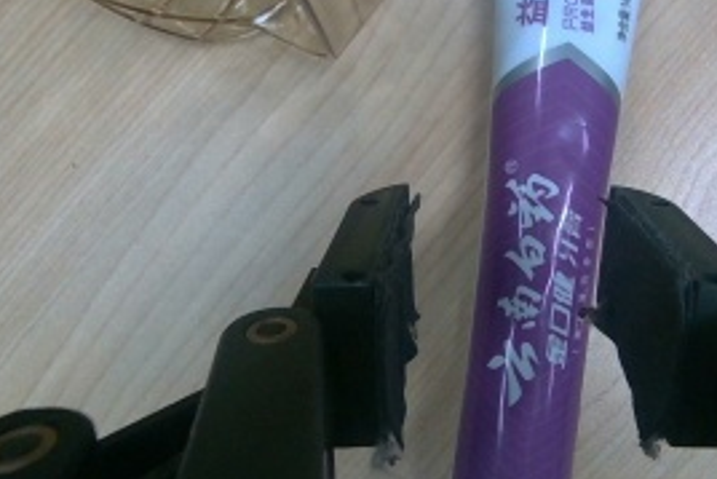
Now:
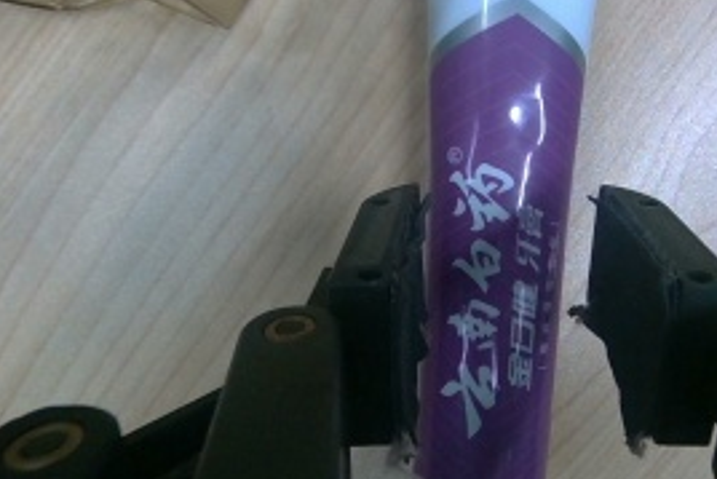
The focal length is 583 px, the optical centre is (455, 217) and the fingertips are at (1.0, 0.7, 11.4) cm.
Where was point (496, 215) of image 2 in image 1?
[543, 216]
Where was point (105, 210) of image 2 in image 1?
[211, 204]
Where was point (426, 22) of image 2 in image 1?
[492, 63]
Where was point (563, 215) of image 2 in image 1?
[597, 221]
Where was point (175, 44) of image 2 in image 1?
[284, 72]
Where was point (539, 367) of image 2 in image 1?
[573, 351]
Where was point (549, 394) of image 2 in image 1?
[581, 377]
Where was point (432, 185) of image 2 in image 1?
[489, 191]
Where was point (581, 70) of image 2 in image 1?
[617, 106]
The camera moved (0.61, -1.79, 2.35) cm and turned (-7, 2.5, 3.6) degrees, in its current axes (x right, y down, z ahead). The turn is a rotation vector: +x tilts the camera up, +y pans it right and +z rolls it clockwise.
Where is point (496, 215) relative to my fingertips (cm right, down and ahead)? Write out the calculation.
Match in image 1: (543, 216)
Lens distortion: small
Without the rotation = (543, 216) rotated by (7, -2.5, -3.6) degrees = (515, 140)
Parallax in y = 140 - 215 = -75 px
Pixels from centre = 140 - 217 = -77 px
Depth = (focal length · move down - pixels from centre · move ahead) / parallax = (583 · (-1.79) - (-77) · 2.35) / (-75) = (-1043.57 - (-180.95)) / (-75) = -862.62 / (-75) = 11.5 cm
Right of the camera = (x - centre x) · depth / focal length = (496 - 455) · 11.5 / 583 = 0.8 cm
Down from the camera = (y - centre y) · depth / focal length = (215 - 217) · 11.5 / 583 = 0.0 cm
From the fingertips = (right, down, depth) - fingertips = (0.8, 0.0, 11.5) - (1.0, 0.7, 11.4) = (-0.2, -0.7, 0.1) cm
Between the fingers? yes
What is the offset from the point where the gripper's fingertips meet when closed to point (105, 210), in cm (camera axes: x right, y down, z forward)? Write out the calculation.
Match in image 1: (211, 204)
Lens distortion: small
Without the rotation = (211, 204) rotated by (7, -2.5, -3.6) degrees = (176, 148)
Parallax in x = 176 - 105 = 71 px
Pixels from centre = 176 - 455 = -279 px
Depth = (focal length · move right - pixels from centre · move ahead) / parallax = (583 · 0.61 - (-279) · 2.35) / 71 = (355.63 - (-655.65)) / 71 = 1011.28 / 71 = 14.2 cm
Right of the camera = (x - centre x) · depth / focal length = (105 - 455) · 14.2 / 583 = -8.5 cm
Down from the camera = (y - centre y) · depth / focal length = (210 - 217) · 14.2 / 583 = -0.2 cm
From the fingertips = (right, down, depth) - fingertips = (-8.5, -0.2, 14.2) - (1.0, 0.7, 11.4) = (-9.5, -0.9, 2.8) cm
Between the fingers? no
